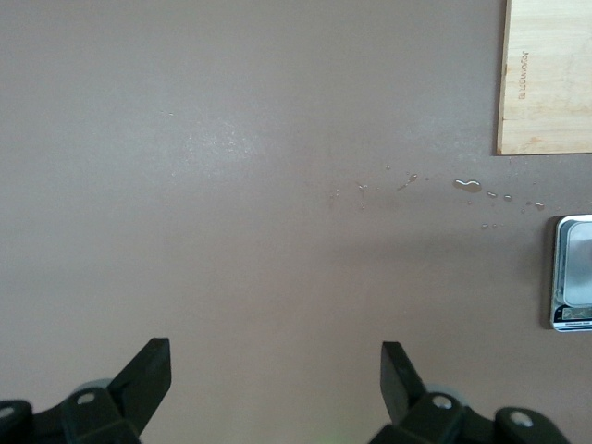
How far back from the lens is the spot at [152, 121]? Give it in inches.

Roughly 22.5 in

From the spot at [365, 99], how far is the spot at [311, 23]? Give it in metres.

Roughly 0.142 m

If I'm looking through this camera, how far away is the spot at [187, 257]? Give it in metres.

Roughly 0.611 m

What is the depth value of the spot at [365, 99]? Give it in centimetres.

Roughly 56.7 cm

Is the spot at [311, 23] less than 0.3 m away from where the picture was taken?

Nope

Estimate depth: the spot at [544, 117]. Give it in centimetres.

Roughly 56.0 cm

